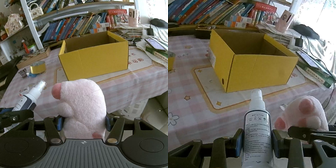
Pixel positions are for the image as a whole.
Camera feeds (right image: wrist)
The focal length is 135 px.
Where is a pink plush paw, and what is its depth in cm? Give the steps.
Location: (306, 112)
Edge pixels: (301, 96), (301, 127)
Apparent size = 127 - 96 = 31 px
True size ≈ 4.7 cm
Depth = focal length · true size / apparent size = 135 · 4.7 / 31 = 20.5 cm
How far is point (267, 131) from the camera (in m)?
0.129
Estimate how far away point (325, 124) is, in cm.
19.6
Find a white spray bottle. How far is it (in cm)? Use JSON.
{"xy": [256, 135], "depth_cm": 12.3}
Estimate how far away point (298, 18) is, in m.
1.355
